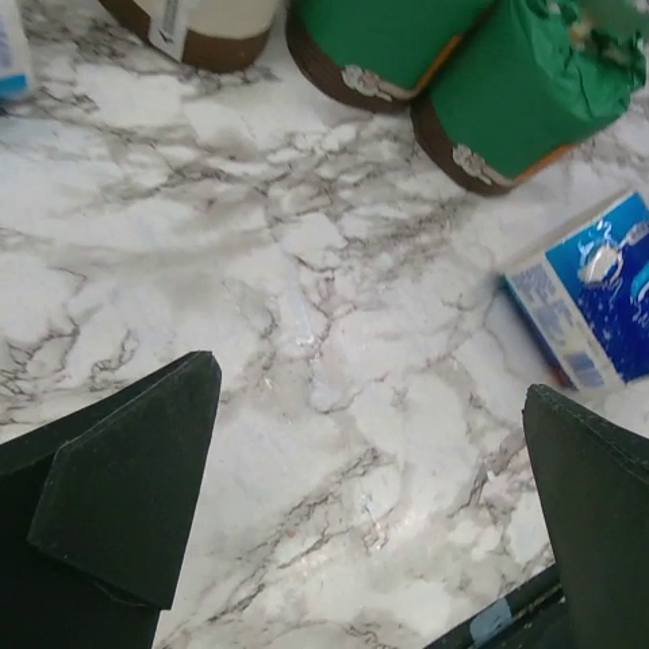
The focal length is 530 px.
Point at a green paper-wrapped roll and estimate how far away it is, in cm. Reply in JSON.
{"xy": [526, 88], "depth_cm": 33.4}
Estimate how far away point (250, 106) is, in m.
0.35
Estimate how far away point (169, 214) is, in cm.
30.2
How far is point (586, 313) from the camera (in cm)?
34.6
